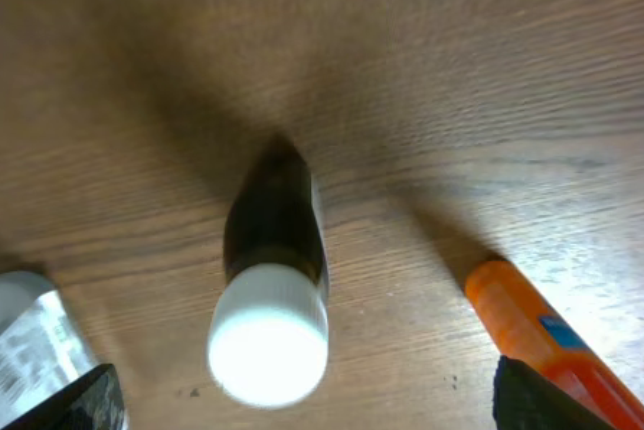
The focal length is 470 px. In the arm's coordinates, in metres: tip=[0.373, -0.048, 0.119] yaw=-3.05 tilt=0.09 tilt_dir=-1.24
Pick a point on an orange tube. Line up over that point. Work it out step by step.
Orange tube: pixel (535, 338)
Where the gripper would land: (290, 348)
Offset right in the image ≈ 0.088 m
Offset up in the image ≈ -0.033 m, ignoring height (the point only appears above the landing spot because of the viewpoint)
Image right, in the arm's axes = (cos(yaw), sin(yaw)) = (cos(-3.05), sin(-3.05)) = (-0.996, -0.091)
Image up, in the arm's axes = (-sin(yaw), cos(yaw)) = (0.091, -0.996)
Move = offset right * image right + offset up * image up = 0.088 * (-0.996, -0.091) + (-0.033) * (0.091, -0.996) = (-0.091, 0.025) m
Target = tip + move = (0.373, -0.048) + (-0.091, 0.025) = (0.282, -0.023) m
Length of the move = sqrt((-0.091)^2 + 0.025^2) = 0.094 m
Already lined up (within 0.02 m)? 0.094 >= 0.02, so no
